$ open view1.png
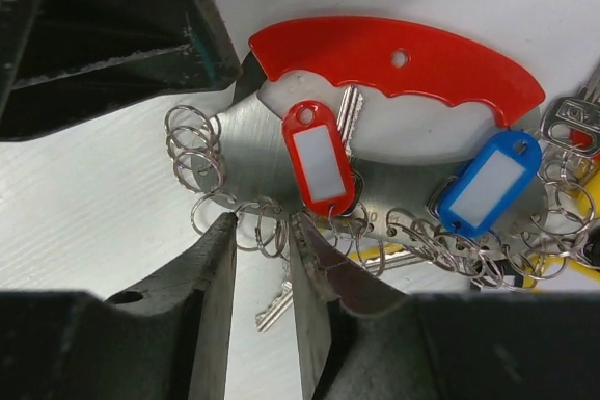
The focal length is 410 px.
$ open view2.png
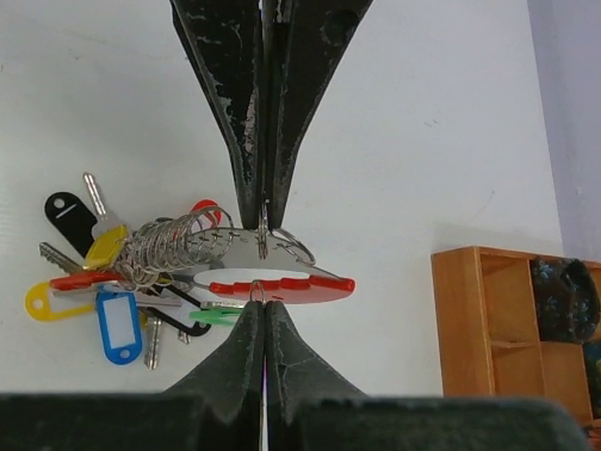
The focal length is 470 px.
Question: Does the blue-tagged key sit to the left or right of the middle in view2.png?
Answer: left

